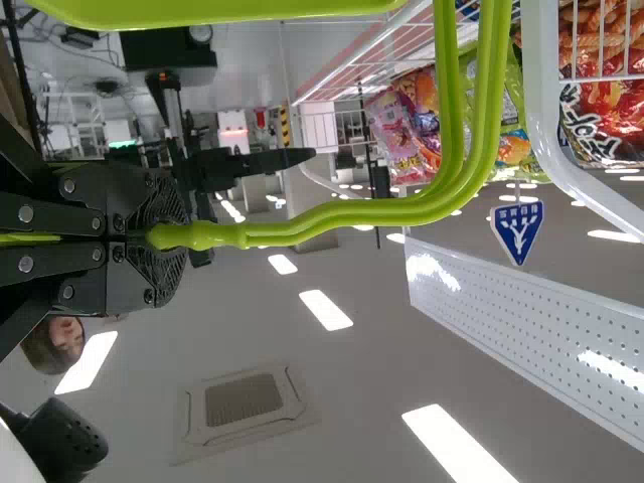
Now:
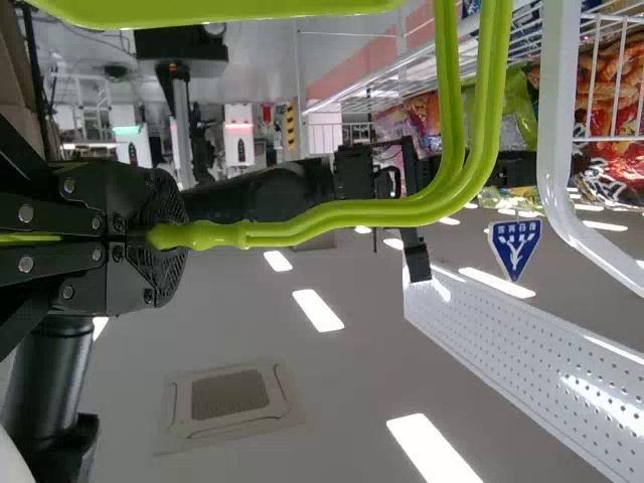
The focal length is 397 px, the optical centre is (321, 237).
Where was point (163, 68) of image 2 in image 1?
[153, 79]
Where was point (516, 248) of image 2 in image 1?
[520, 231]
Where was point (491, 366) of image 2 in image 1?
[501, 343]
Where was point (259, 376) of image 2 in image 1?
[271, 379]
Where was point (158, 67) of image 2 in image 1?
[148, 78]
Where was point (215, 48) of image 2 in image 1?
[204, 54]
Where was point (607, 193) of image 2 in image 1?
[602, 151]
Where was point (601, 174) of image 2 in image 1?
[595, 131]
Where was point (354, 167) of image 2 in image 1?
moved
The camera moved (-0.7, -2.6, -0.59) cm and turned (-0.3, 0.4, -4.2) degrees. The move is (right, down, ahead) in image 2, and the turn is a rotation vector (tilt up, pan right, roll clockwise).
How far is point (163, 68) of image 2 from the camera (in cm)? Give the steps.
In image 1: (153, 79)
Lens distortion: small
With the camera's turn undone = (153, 79) rotated by (0.3, -0.4, 4.2) degrees = (162, 64)
Disparity in y = 64 - 68 = -4 px, too small to triangulate
Estimated depth ≈ 270.2 cm
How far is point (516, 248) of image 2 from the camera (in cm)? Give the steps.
In image 1: (520, 231)
Lens distortion: small
With the camera's turn undone = (520, 231) rotated by (0.3, -0.4, 4.2) degrees = (517, 243)
Disparity in y = 243 - 248 = -5 px, too small to triangulate
Estimated depth ≈ 305.1 cm
